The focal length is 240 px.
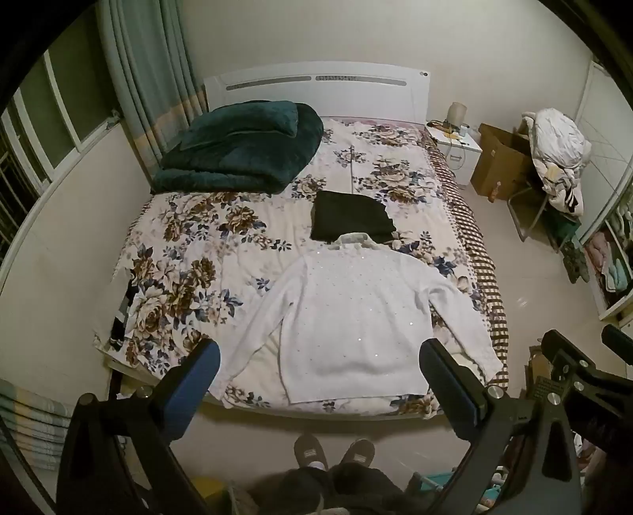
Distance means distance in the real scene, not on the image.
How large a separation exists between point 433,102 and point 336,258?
5.569 ft

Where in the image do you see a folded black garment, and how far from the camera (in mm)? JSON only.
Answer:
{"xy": [352, 218], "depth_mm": 922}

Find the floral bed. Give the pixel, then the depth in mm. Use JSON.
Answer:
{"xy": [198, 246], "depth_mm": 924}

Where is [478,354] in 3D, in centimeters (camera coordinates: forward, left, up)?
(63.2, -53.3, -27.8)

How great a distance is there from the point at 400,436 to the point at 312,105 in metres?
2.28

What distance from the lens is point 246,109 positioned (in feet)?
3.75

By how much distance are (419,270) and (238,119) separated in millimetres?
1206

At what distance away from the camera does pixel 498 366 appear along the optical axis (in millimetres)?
595

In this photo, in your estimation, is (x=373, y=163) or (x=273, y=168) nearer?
(x=273, y=168)

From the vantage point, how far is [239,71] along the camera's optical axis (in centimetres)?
136.1

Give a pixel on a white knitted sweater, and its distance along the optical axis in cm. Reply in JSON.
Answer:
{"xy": [348, 317], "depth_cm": 74.5}

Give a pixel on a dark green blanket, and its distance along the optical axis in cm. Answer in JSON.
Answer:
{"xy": [241, 147], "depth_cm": 106.5}

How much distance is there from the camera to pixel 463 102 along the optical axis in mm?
1379

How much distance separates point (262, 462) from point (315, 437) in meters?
0.31

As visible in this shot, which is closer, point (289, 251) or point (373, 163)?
point (289, 251)

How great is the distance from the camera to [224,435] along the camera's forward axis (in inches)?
38.89

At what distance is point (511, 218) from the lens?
5.427ft

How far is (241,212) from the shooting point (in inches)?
40.16

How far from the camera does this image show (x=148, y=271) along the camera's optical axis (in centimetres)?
87.2

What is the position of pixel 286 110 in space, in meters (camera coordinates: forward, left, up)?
(1.210, 0.183, 0.948)

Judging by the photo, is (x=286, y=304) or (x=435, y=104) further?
(x=435, y=104)
